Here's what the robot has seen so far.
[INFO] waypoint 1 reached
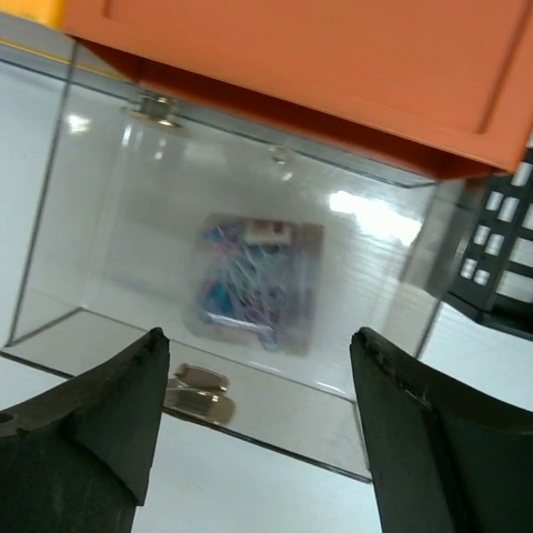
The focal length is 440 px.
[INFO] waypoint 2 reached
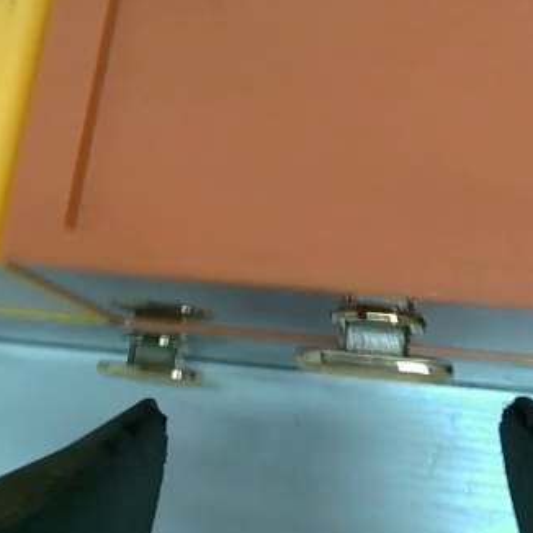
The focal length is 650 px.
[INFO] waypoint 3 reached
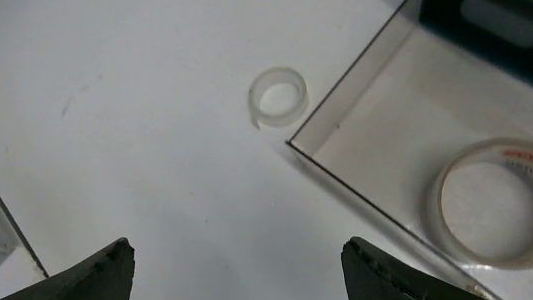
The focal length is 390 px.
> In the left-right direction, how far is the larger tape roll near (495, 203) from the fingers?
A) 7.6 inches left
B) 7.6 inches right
B)
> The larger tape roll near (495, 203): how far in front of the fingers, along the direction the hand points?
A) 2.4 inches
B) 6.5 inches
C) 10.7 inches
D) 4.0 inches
D)
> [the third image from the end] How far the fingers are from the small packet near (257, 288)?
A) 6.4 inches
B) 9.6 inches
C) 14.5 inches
A)
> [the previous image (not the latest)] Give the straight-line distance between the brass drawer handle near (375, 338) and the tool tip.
0.8 inches.
